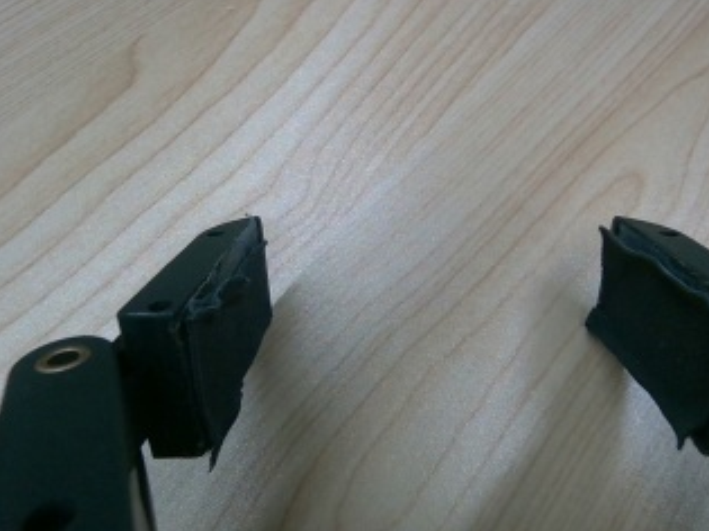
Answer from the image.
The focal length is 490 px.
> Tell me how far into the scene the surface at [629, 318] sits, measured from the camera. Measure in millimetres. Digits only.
79
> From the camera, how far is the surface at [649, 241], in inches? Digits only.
2.9
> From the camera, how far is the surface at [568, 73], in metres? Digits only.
0.128
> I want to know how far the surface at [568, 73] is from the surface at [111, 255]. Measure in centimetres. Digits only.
12.4
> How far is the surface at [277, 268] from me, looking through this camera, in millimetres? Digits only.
110
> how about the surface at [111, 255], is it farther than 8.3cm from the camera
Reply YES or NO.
YES.
